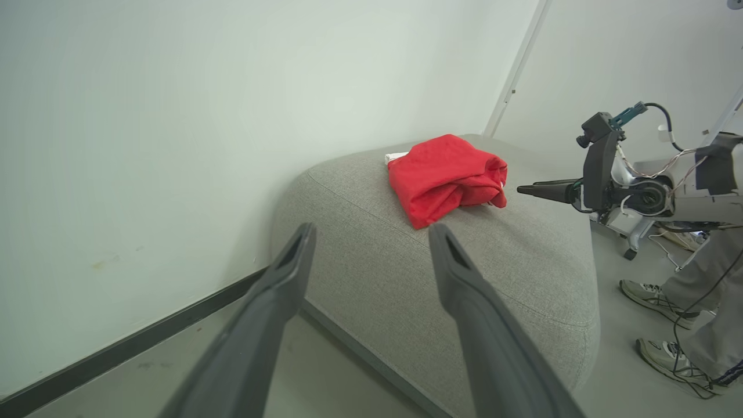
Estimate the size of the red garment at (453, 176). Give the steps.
Actual span ~ 19.2 cm
Endpoints: (395, 191), (505, 163)
Apparent span = sqrt((505 - 395)**2 + (191 - 163)**2) = 114 px
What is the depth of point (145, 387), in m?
0.432
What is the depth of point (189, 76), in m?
0.343
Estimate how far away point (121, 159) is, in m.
0.327
